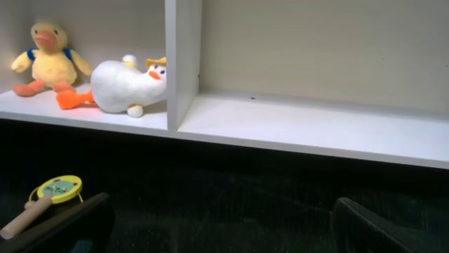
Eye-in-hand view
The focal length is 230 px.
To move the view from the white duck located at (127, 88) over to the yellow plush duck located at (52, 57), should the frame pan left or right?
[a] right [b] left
b

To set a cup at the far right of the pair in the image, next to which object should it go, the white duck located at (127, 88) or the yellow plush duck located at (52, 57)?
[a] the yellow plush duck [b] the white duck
b

